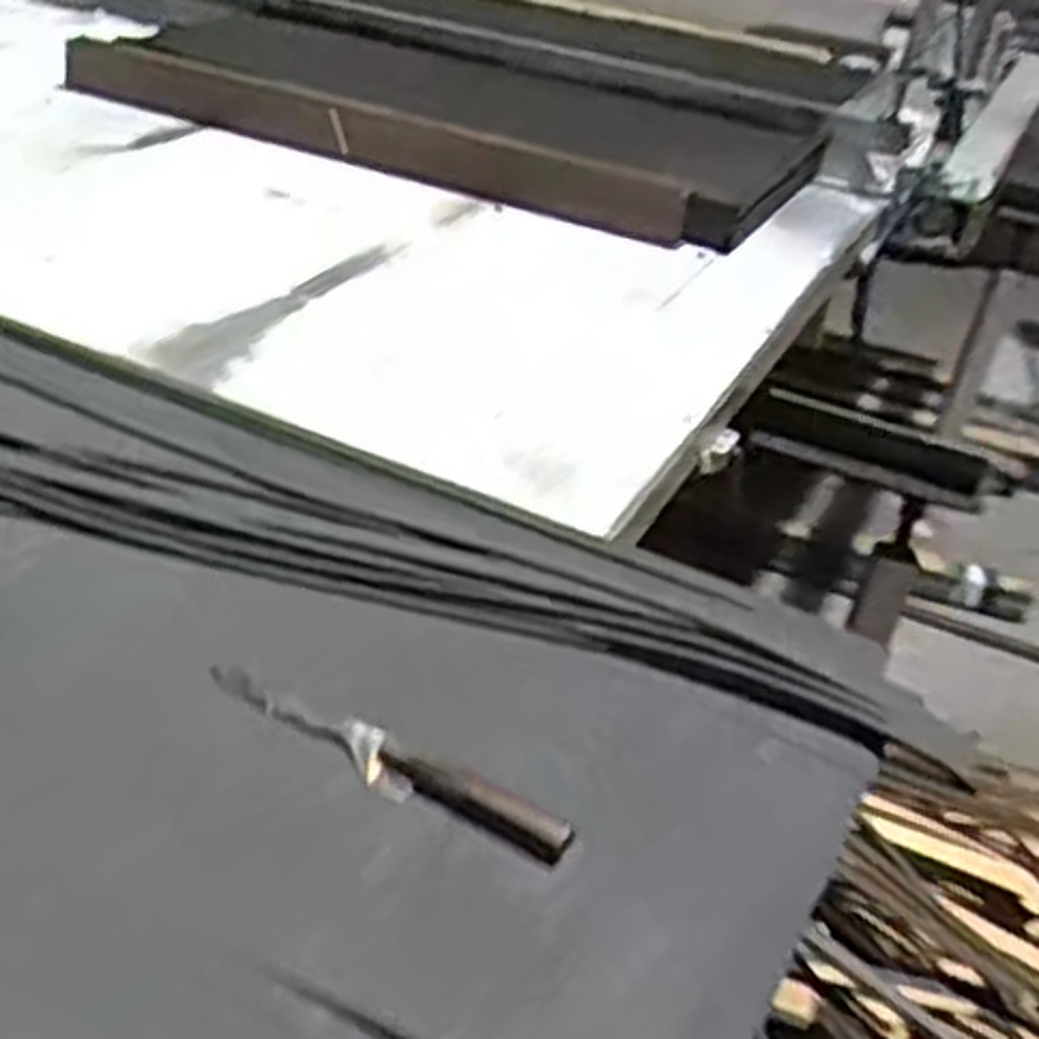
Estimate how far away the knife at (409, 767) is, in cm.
76.2
